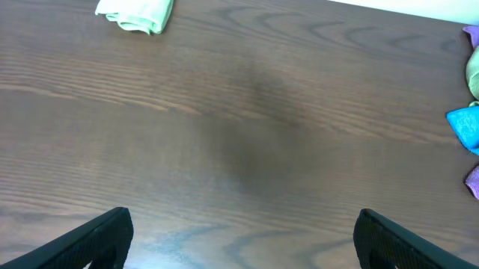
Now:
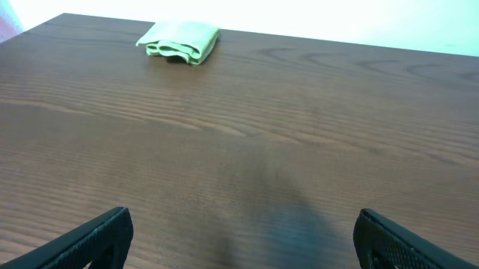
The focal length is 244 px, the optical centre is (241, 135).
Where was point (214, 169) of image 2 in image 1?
[180, 146]
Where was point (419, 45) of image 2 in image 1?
[369, 0]
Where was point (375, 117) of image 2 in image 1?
[304, 92]
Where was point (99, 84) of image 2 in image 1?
[71, 63]
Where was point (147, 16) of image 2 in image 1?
out of view
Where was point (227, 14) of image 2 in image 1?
out of view
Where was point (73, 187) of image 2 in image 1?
[83, 165]
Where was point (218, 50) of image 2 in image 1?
[176, 11]
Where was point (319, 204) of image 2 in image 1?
[248, 168]
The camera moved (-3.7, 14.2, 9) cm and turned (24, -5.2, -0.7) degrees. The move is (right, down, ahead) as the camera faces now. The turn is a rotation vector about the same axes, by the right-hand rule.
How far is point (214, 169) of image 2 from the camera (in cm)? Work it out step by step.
In image 1: (180, 146)
Lens distortion: small
Corrected for the turn = (180, 146) rotated by (-24, 5.2, 0.7) degrees = (197, 255)
Shift in y = 255 - 169 = 86 px
Pixels from centre = 255 - 135 = 120 px
Depth = (focal length * move down - pixels from centre * move ahead) / shift = (244 * 14.2 - 120 * 9) / 86 = (3464.8 - 1080) / 86 = 2384.8 / 86 = 27.7 cm
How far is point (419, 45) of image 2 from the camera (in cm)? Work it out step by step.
In image 1: (369, 0)
Lens distortion: small
Corrected for the turn = (369, 0) rotated by (-24, 5.2, 0.7) degrees = (381, 112)
Shift in y = 112 - 45 = 67 px
Pixels from centre = 112 - 135 = -23 px
Depth = (focal length * move down - pixels from centre * move ahead) / shift = (244 * 14.2 - (-23) * 9) / 67 = (3464.8 - (-207)) / 67 = 3671.8 / 67 = 54.8 cm
